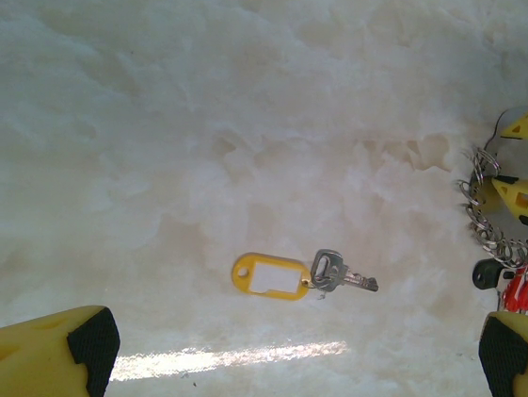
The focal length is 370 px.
- Is the key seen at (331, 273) at most 4 centimetres off-axis relative to the gripper? True or false?
- false
- Is the yellow tag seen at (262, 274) beyond a 20 centimetres straight-line reach from the fingertips of the gripper? True or false?
- false
